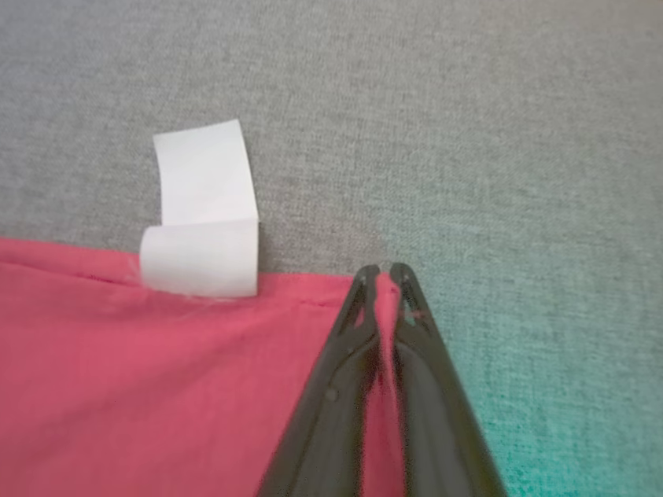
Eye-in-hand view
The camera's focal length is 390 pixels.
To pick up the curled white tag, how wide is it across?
2.7 centimetres.
